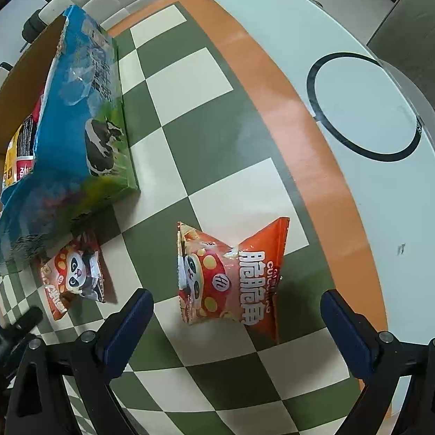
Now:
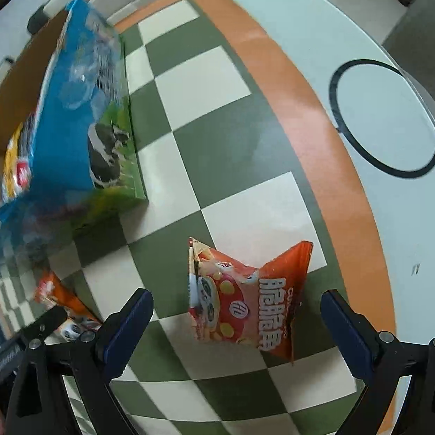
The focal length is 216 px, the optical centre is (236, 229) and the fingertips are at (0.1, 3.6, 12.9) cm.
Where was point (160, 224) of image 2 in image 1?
[151, 211]
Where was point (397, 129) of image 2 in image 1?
[374, 115]
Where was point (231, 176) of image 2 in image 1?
[216, 164]
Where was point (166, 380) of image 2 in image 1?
[159, 368]
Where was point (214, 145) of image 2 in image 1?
[199, 137]
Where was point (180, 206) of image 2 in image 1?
[169, 194]
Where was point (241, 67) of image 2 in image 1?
[225, 65]
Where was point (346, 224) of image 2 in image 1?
[325, 205]
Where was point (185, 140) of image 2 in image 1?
[173, 134]
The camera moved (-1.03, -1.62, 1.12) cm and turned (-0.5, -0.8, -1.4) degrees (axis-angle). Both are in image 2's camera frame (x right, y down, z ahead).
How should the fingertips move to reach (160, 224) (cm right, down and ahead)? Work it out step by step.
Match in image 1: (151, 211)
Lens distortion: small
Corrected for the turn = (151, 211) rotated by (0.5, 0.8, 1.4) degrees = (155, 207)
Shift in y = 207 − 224 = -17 px
Pixels from centre = 207 − 229 = -22 px
Depth = (focal length × move down − pixels from centre × move ahead) / shift = (216 × (-1.62) − (-22) × 1.12) / (-17) = (-349.92 − (-24.64)) / (-17) = -325.28 / (-17) = 19.1 cm
Right of the camera ≈ -7.0 cm
Down from the camera ≈ -0.5 cm
From the fingertips = (right, down, depth) − fingertips = (-7.0, -0.5, 19.1) − (0.1, 3.6, 12.9) = (-7.1, -4.1, 6.2) cm
Is that point where the fingertips would close? no
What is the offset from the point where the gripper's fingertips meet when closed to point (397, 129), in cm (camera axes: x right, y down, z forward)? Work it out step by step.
Match in image 1: (374, 115)
Lens distortion: too large to triangulate
Estimated depth ≈ 14.0 cm
Right of the camera ≈ 14.7 cm
Down from the camera ≈ -9.2 cm
From the fingertips = (right, down, depth) − fingertips = (14.7, -9.2, 14.0) − (0.1, 3.6, 12.9) = (14.6, -12.8, 1.1) cm
Is that point where the fingertips would close? no
